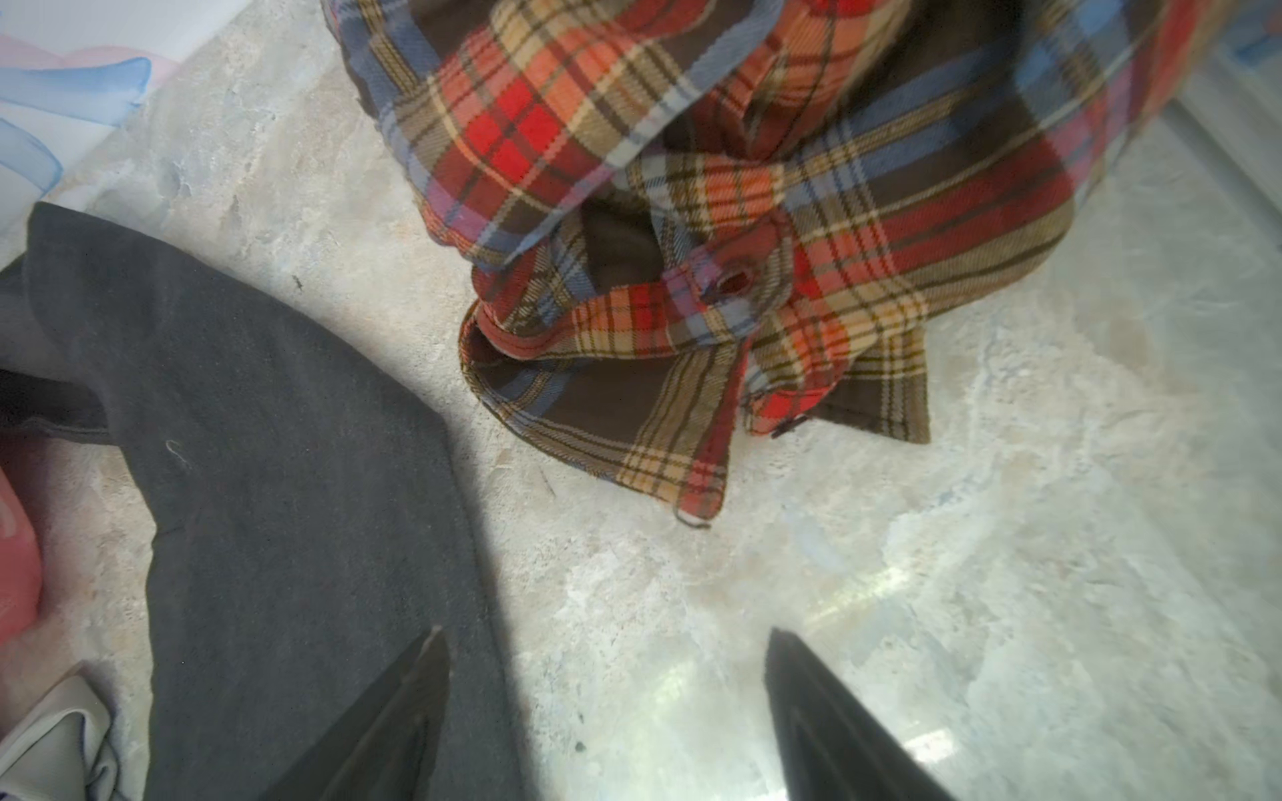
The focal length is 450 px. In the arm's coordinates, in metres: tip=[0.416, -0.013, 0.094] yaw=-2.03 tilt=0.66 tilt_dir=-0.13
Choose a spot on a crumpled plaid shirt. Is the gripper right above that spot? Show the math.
Crumpled plaid shirt: at (730, 209)
Going straight down, the gripper lands at: (654, 576)
Error right in the picture ≈ 0.030 m
Error up in the picture ≈ 0.101 m
Picture right, in the arm's axes = (cos(yaw), sin(yaw)) = (cos(-2.03), sin(-2.03)) = (-0.443, -0.896)
Picture up, in the arm's axes = (-sin(yaw), cos(yaw)) = (0.896, -0.443)
Move = error right * picture right + error up * picture up = 0.030 * (-0.443, -0.896) + 0.101 * (0.896, -0.443) = (0.077, -0.072) m
Target = tip + move = (0.416, -0.013) + (0.077, -0.072) = (0.493, -0.085) m
Distance to move = sqrt(0.077^2 + (-0.072)^2) = 0.105 m
Lined up (within 0.02 m)? 0.105 >= 0.02, so no
